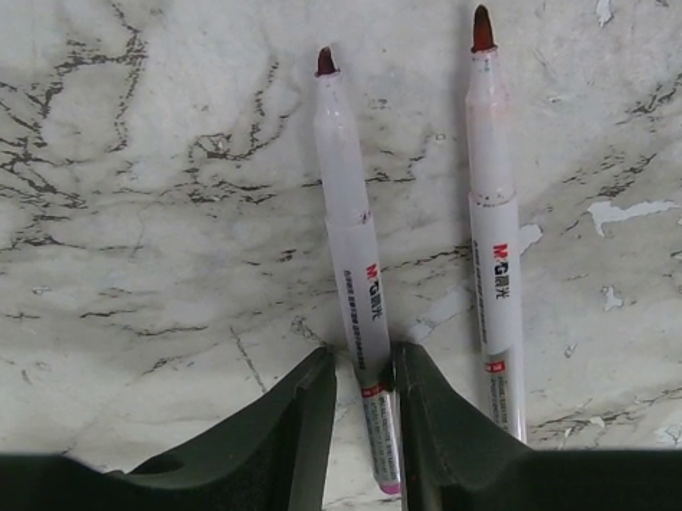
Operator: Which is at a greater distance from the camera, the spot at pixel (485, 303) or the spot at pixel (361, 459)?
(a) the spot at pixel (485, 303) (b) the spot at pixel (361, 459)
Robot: (b) the spot at pixel (361, 459)
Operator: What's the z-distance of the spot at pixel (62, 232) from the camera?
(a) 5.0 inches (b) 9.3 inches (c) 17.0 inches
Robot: (a) 5.0 inches
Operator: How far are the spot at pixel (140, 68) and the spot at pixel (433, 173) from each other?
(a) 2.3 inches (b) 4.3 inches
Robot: (a) 2.3 inches
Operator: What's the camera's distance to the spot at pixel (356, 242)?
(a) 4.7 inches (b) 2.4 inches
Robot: (a) 4.7 inches
